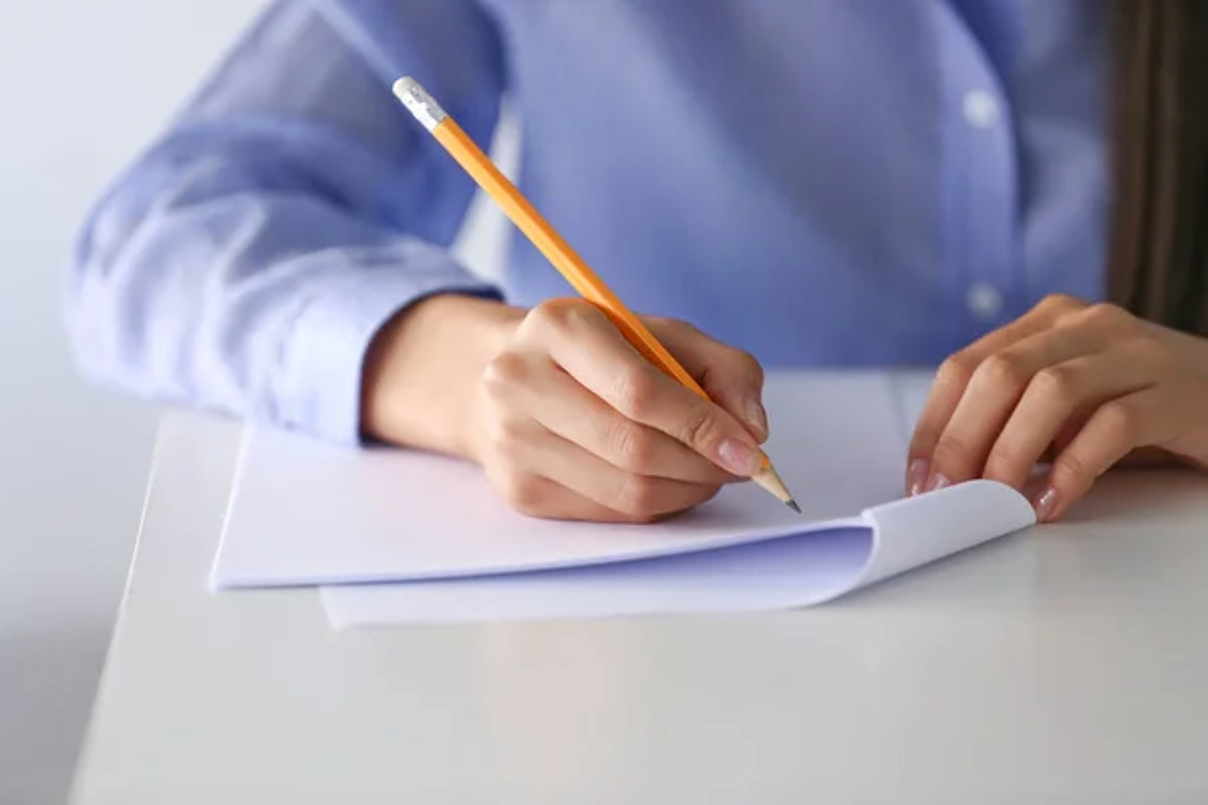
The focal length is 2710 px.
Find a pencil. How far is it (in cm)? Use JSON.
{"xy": [556, 250], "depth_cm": 80.4}
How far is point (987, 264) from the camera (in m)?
1.083
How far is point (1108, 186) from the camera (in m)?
1.050
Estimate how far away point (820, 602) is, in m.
0.749
